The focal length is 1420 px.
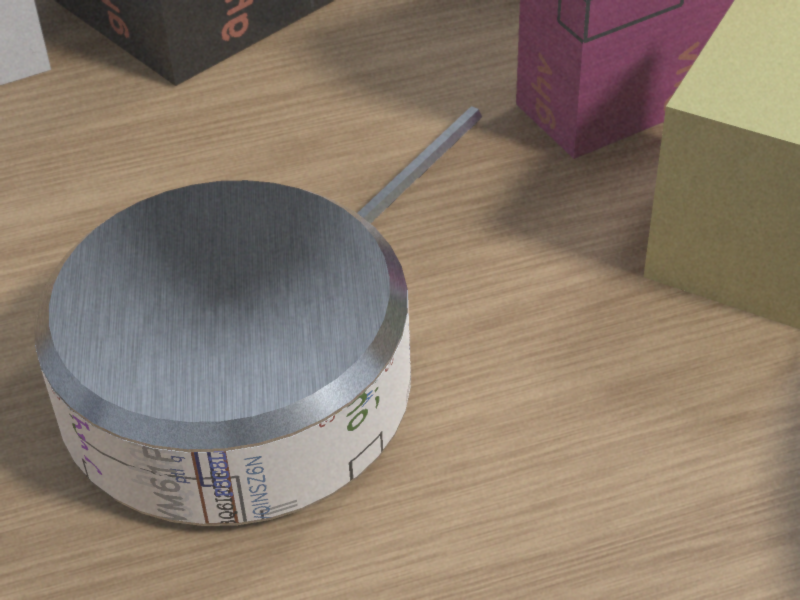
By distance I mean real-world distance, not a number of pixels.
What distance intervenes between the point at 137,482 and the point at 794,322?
16.6 centimetres

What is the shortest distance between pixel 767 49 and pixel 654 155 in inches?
2.56

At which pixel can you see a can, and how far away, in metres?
[226, 351], 0.309 metres

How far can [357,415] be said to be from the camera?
309 millimetres

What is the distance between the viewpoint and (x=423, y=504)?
322mm

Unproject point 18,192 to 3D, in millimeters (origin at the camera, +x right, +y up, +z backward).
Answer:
(-108, 30, -402)

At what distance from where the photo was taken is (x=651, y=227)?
35.9cm

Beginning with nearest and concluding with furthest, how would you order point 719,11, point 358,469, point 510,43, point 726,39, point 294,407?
point 294,407
point 358,469
point 726,39
point 719,11
point 510,43

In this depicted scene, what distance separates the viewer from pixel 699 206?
34.6 centimetres

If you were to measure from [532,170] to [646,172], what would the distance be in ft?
0.105

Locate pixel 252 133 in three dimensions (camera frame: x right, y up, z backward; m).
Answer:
(-0.043, 0.049, -0.418)

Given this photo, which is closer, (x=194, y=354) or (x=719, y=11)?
(x=194, y=354)

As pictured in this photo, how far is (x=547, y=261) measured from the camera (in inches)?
14.82

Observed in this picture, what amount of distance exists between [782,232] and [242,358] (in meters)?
0.132

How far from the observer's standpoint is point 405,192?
39.7 cm

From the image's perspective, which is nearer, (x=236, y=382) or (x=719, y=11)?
(x=236, y=382)

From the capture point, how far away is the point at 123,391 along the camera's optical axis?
0.302 metres

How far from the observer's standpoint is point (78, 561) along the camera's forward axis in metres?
0.314
